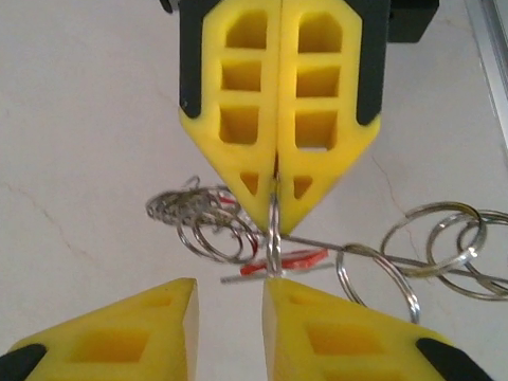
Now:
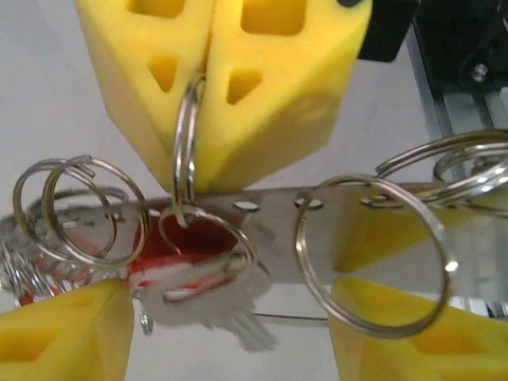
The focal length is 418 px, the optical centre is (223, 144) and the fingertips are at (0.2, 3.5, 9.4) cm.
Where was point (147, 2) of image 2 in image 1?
[232, 124]
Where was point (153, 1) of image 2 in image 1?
[236, 122]
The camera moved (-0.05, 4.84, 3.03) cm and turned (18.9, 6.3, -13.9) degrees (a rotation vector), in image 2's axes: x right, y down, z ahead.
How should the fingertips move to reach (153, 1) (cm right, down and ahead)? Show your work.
Match in image 1: (236, 122)
Lens distortion: small
With the camera's turn undone = (236, 122) rotated by (-18.9, -6.3, 13.9) degrees = (177, 260)
Shift in y = 260 − 1 = 259 px
Pixels from centre = 260 − 144 = 116 px
Depth = (focal length × move down − pixels from centre × move ahead) / shift = (418 × 4.84 − 116 × 3.03) / 259 = (2023.12 − 351.48) / 259 = 1671.64 / 259 = 6.5 cm
Right of the camera = (x − centre x) × depth / focal length = (153 − 223) × 6.5 / 418 = -1.1 cm
Down from the camera = (y − centre y) × depth / focal length = (1 − 144) × 6.5 / 418 = -2.2 cm
Offset = (right, down, depth) − fingertips = (-1.1, -2.2, 6.5) − (0.2, 3.5, 9.4) = (-1.3, -5.7, -2.9) cm
Between the fingers? no
